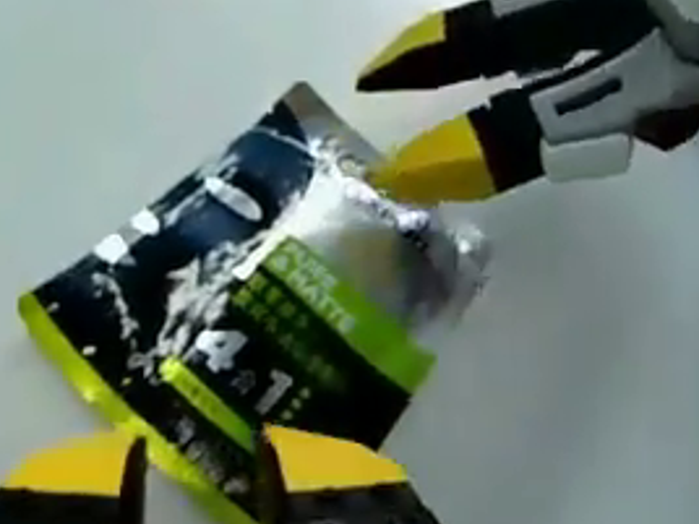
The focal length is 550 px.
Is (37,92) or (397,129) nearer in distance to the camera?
(37,92)

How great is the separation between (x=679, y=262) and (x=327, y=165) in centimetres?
24.0

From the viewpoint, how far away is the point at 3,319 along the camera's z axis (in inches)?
6.03

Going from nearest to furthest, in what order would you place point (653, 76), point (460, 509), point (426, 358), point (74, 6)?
point (653, 76), point (460, 509), point (426, 358), point (74, 6)

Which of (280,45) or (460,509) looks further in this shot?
(280,45)

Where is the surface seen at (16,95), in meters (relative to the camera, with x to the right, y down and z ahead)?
(-0.138, -0.069, 0.193)

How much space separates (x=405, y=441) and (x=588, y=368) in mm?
104

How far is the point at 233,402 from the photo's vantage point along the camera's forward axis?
0.172m

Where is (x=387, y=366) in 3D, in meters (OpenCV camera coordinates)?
(0.015, 0.038, 0.200)

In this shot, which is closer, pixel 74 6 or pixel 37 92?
pixel 37 92

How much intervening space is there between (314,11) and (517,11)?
130 mm

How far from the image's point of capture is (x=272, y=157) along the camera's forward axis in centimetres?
22.5

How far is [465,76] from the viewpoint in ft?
0.755

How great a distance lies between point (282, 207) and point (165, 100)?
0.233 feet

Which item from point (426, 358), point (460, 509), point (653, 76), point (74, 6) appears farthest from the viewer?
point (74, 6)

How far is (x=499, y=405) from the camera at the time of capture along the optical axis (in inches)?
8.30

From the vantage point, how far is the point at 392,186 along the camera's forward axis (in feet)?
0.605

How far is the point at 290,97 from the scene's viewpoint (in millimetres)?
247

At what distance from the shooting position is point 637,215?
0.311 m

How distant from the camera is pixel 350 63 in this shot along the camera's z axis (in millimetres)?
276

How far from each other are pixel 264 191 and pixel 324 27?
0.410 feet

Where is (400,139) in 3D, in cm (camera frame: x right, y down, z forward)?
(2.6, -5.8, 26.1)
